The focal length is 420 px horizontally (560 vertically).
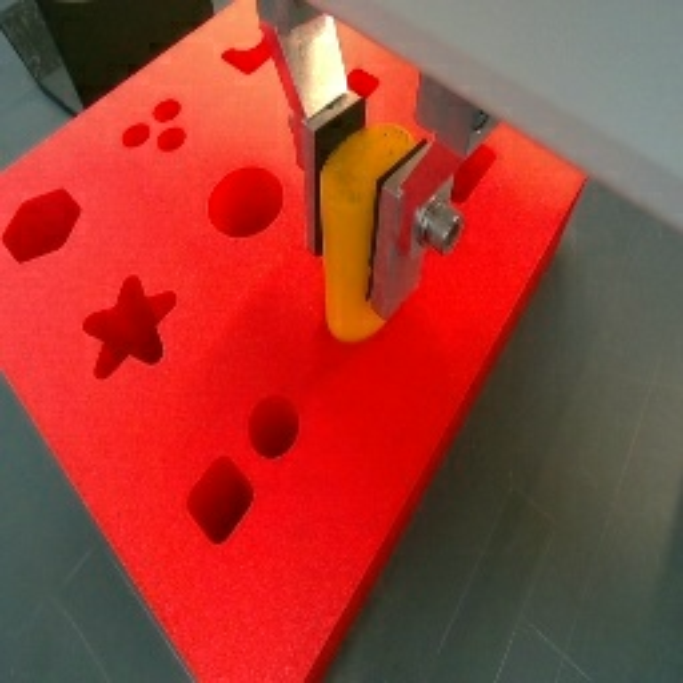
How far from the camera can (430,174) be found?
0.337 ft

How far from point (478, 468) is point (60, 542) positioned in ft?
0.605

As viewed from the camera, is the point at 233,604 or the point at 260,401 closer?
the point at 233,604

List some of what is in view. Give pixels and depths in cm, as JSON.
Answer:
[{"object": "small square", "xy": [225, 497], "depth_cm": 14.9}, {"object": "hexagon", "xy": [38, 225], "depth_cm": 20.4}, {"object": "red block", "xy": [161, 401], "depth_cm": 14.9}, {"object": "star", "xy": [124, 326], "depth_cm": 17.6}]

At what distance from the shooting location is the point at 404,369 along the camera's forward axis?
15.2 cm

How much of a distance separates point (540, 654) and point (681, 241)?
0.196 meters

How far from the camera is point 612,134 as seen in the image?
0.058 metres

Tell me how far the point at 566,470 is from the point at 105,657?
0.199 metres

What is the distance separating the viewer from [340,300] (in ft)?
0.466

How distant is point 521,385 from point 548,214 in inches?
2.40

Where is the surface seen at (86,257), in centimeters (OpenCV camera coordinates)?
(-10.7, -2.8, 18.0)

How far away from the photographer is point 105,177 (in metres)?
0.202

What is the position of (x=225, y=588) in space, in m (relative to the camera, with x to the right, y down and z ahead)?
(-0.032, 0.054, 0.123)

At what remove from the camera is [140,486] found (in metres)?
0.137

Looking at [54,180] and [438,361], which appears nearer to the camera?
[438,361]

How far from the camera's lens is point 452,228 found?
4.29 inches

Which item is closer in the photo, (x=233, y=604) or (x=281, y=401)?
(x=233, y=604)

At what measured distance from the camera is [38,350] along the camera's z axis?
0.527 ft
